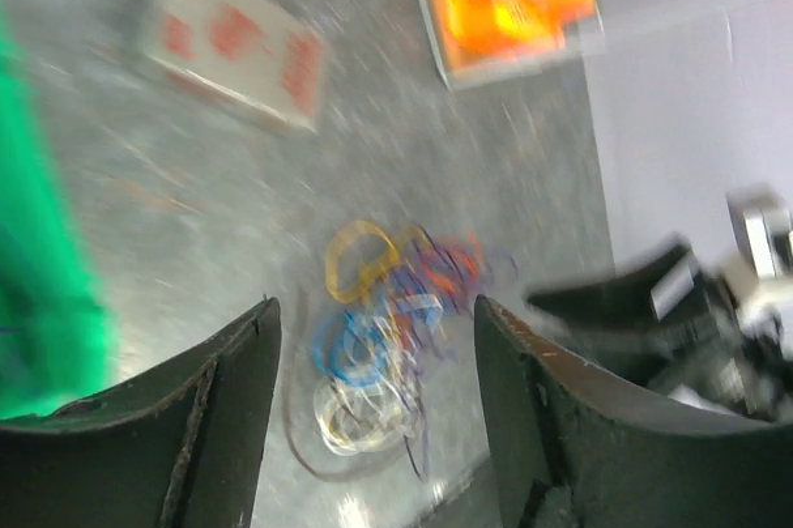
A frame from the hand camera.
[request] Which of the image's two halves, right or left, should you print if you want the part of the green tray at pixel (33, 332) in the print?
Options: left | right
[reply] left
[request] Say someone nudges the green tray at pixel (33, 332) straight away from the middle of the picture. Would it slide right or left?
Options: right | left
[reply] left
